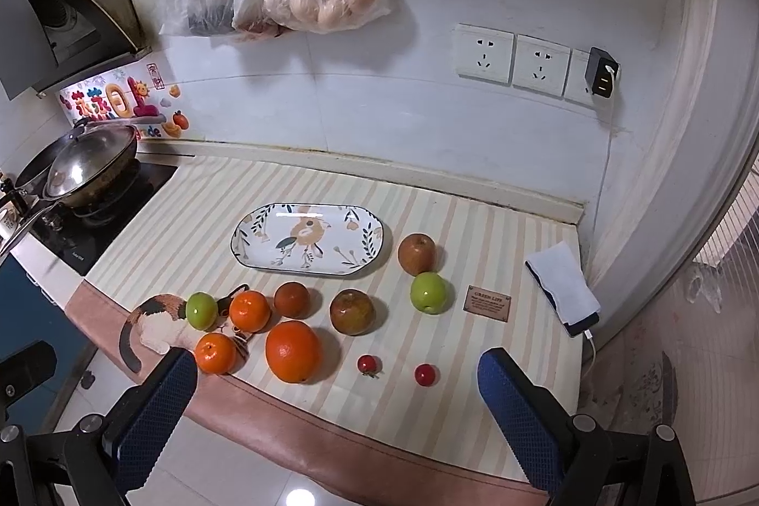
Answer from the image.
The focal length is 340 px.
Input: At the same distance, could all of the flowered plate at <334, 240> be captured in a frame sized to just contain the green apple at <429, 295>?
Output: No.
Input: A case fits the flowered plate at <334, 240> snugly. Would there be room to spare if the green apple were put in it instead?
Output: Yes.
